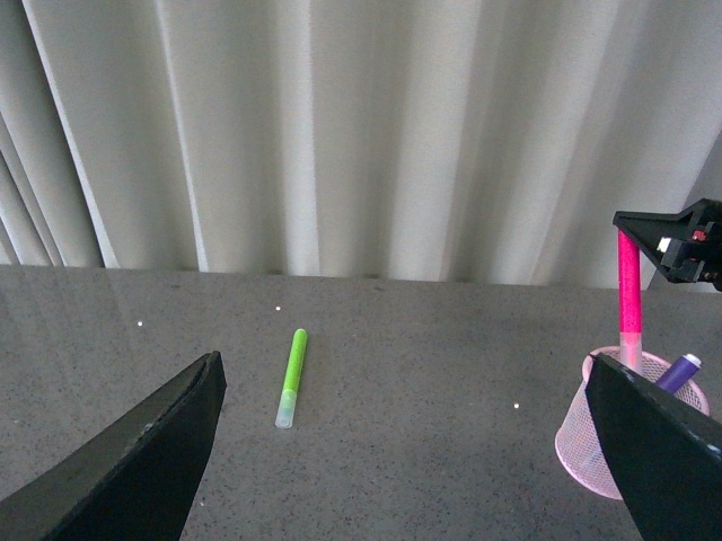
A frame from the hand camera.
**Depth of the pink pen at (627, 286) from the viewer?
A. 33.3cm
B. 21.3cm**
A.

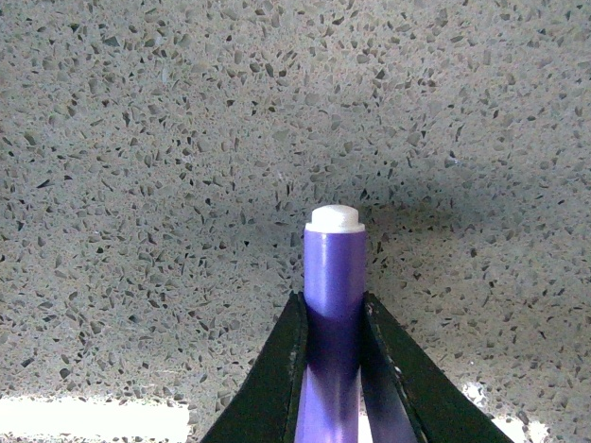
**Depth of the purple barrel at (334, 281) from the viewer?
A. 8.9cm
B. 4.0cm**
A.

